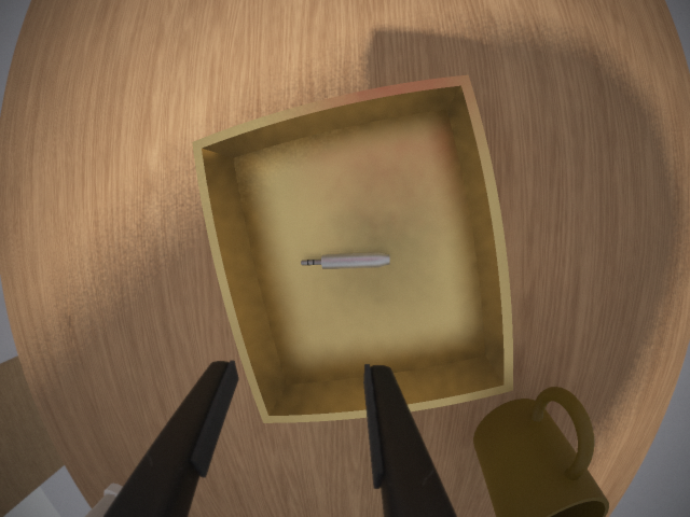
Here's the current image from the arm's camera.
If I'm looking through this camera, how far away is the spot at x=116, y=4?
19.5cm
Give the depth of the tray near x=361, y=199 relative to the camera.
19.5cm
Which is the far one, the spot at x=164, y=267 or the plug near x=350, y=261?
the spot at x=164, y=267
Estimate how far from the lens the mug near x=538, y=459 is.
13.9cm
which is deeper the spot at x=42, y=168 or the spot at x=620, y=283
the spot at x=42, y=168
